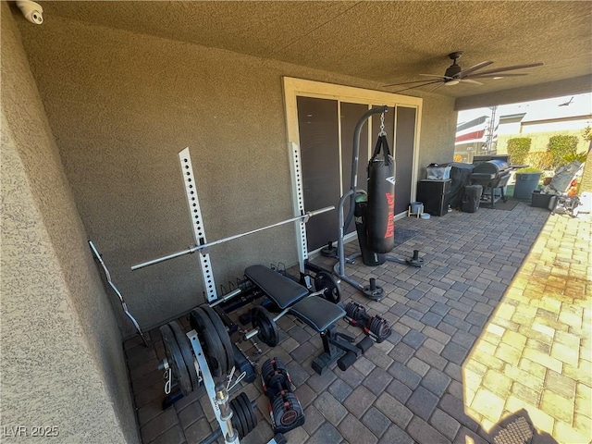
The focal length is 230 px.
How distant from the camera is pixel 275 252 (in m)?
3.16

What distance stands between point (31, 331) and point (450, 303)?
299 centimetres

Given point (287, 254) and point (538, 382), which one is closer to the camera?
point (538, 382)

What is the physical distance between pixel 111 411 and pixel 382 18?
2.85 m

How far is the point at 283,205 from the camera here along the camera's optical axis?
3.05 metres

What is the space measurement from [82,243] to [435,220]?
18.0 feet

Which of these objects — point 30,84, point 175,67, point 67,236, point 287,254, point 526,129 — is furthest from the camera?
point 526,129

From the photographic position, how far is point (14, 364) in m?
0.65

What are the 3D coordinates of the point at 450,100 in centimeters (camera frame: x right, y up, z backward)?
(381, 299, -568)

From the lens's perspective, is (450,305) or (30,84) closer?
(30,84)

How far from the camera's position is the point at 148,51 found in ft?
6.18

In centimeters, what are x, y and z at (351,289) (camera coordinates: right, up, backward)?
(66, -80, -276)

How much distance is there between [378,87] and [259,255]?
11.2 ft

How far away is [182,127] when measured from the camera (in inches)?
84.5

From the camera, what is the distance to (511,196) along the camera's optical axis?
20.4ft

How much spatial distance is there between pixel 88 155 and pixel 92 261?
2.66ft

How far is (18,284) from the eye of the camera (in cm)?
64

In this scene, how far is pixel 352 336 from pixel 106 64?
297 cm

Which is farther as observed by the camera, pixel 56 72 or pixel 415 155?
pixel 415 155

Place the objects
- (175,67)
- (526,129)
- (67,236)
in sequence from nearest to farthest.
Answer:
(67,236), (175,67), (526,129)

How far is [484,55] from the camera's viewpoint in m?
2.89

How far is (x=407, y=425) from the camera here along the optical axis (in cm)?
140

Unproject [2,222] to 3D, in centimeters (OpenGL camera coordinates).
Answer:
(-77, 0, -60)
